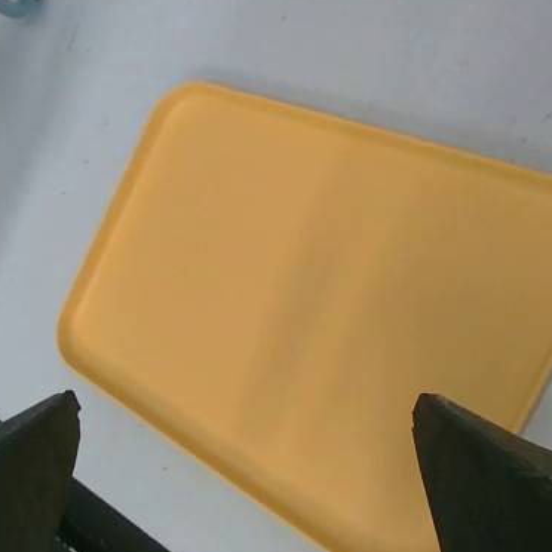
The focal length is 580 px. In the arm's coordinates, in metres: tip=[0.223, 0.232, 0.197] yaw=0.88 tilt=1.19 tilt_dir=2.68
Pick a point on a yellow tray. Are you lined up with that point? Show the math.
Yellow tray: pixel (297, 270)
Going straight down, the gripper lands at: (424, 444)
Gap right in the image ≈ -0.066 m
Gap up in the image ≈ 0.106 m
Image right, in the arm's axes = (cos(yaw), sin(yaw)) = (cos(0.88), sin(0.88)) = (0.637, 0.771)
Image up, in the arm's axes = (-sin(yaw), cos(yaw)) = (-0.771, 0.637)
Move = gap right × image right + gap up × image up = -0.066 × (0.637, 0.771) + 0.106 × (-0.771, 0.637) = (-0.124, 0.017) m
New position = tip + move = (0.223, 0.232) + (-0.124, 0.017) = (0.099, 0.249) m
Distance to move = √((-0.124)² + 0.017²) = 0.125 m
Lined up (within 0.02 m)? 0.125 ≥ 0.02, so no
